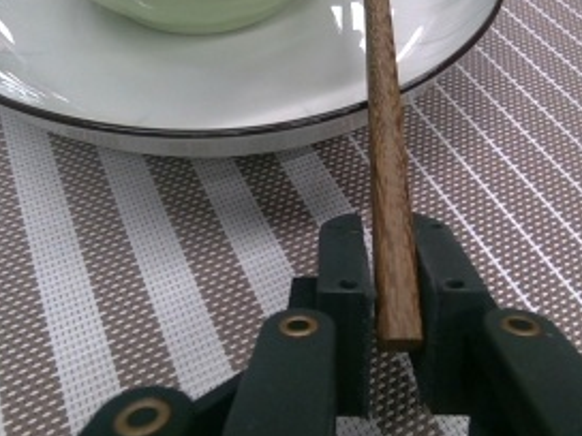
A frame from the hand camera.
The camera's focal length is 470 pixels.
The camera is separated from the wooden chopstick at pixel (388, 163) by 78mm.
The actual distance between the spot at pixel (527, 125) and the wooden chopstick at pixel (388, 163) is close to 91mm.
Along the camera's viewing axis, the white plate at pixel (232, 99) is 141mm out.
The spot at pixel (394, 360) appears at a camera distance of 99mm.
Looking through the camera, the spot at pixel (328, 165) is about 135mm away.
